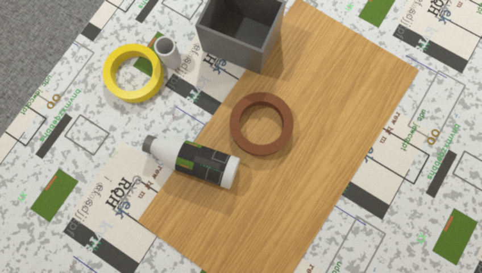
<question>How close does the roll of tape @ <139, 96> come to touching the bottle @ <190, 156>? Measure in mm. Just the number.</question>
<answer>71</answer>
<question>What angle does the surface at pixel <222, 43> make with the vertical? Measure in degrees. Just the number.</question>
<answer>0</answer>
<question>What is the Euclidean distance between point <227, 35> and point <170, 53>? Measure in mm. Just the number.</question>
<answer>123</answer>
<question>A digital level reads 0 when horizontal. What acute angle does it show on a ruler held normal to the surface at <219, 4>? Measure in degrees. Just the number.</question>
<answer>0</answer>
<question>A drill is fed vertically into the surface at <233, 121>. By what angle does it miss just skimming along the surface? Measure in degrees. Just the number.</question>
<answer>90</answer>
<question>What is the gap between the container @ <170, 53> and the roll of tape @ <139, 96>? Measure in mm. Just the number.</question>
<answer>4</answer>
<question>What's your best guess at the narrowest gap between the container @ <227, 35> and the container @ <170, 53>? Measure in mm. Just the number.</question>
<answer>40</answer>
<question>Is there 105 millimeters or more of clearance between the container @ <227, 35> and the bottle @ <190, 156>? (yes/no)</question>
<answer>Yes</answer>
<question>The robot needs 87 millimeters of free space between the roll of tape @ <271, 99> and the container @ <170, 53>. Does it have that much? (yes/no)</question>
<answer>Yes</answer>
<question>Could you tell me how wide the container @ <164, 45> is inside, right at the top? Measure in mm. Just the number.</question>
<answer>30</answer>
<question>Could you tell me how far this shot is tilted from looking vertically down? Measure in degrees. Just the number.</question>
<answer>10</answer>
